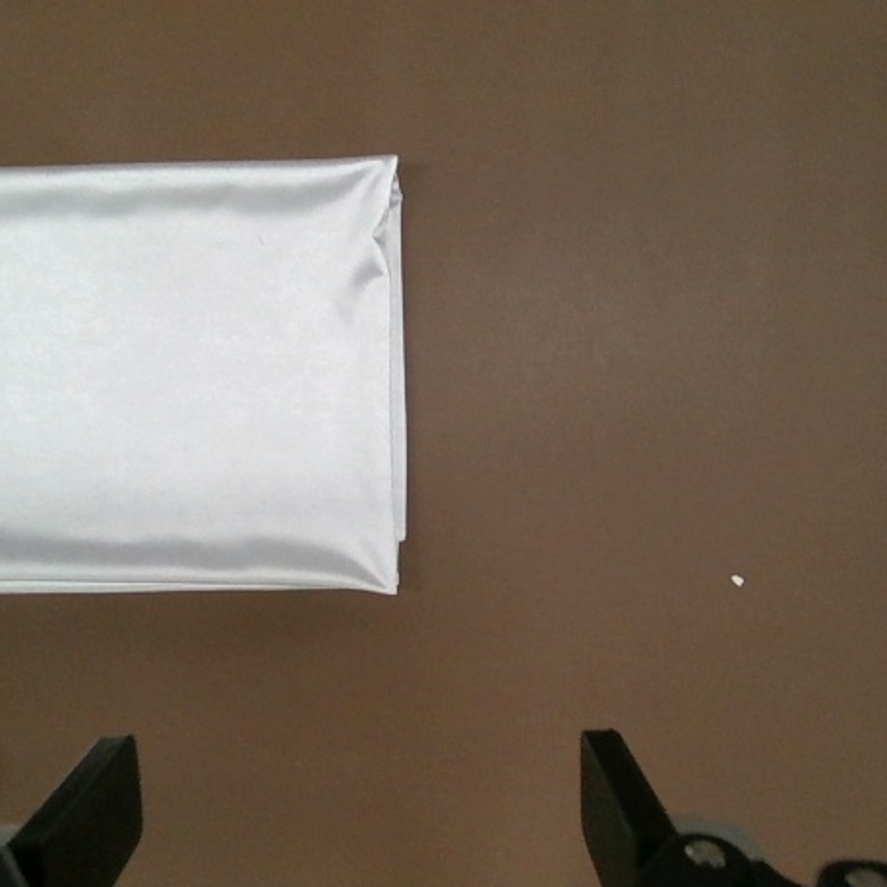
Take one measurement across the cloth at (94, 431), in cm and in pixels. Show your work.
Physical span ~ 34.5 cm
Edge pixels: (93, 167), (96, 589)
Span in the image = sqrt((96 - 93)**2 + (589 - 167)**2) = 422 px
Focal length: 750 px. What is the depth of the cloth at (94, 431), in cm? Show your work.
Distance = focal length * physical span / span in the image = 750 * 34.5 / 422 = 61.3 cm
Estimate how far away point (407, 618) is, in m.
0.633
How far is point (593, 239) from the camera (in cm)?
60.1
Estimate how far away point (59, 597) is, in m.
0.639
